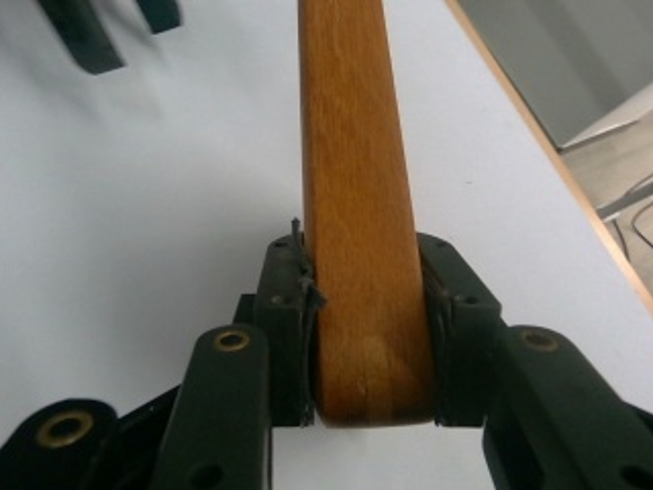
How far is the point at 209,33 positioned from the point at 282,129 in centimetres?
8.6

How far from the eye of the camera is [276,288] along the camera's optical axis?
3.27 inches

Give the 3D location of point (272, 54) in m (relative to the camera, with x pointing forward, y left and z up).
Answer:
(0.326, 0.040, 0.141)

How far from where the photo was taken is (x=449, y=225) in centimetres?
33.5

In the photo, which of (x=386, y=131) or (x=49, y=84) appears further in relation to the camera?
(x=49, y=84)

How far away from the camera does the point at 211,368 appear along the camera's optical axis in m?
0.065

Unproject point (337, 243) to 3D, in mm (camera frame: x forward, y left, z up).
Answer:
(91, -2, 0)

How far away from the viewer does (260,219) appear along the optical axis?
10.37 inches

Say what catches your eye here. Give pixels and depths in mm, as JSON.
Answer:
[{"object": "wooden stick", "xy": [358, 194], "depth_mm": 95}]

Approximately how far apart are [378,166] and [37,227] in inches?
7.23

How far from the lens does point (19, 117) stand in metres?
0.223

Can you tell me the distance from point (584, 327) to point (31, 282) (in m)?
0.378

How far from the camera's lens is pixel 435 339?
84 mm

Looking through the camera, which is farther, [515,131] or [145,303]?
[515,131]

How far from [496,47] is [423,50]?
5.052 feet

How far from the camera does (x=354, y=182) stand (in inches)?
3.80

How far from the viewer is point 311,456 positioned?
0.218 meters
